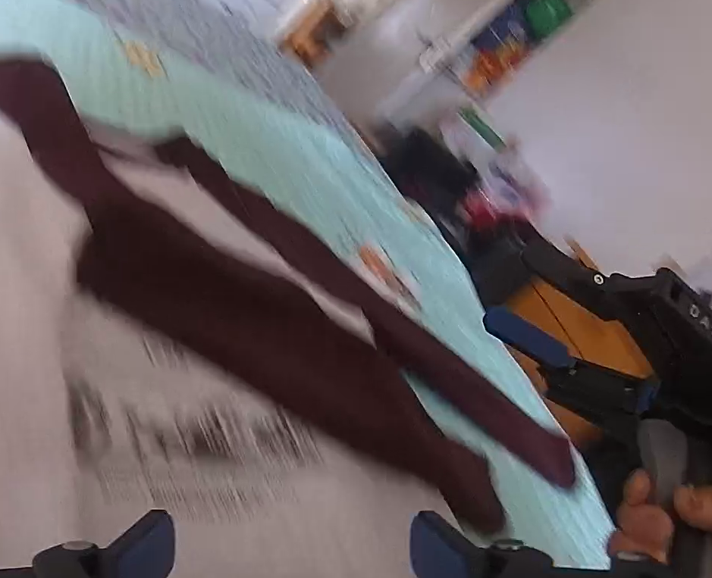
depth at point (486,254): 153.6 cm
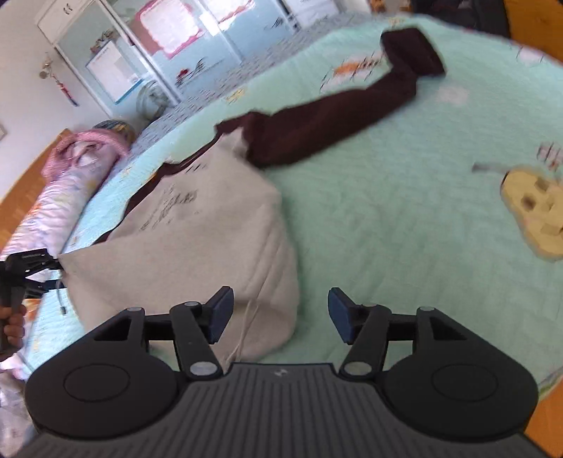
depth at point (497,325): 11.8 cm
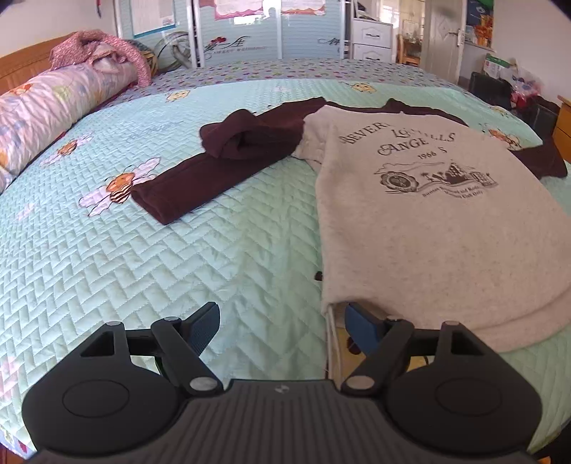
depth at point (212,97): 62.5 cm
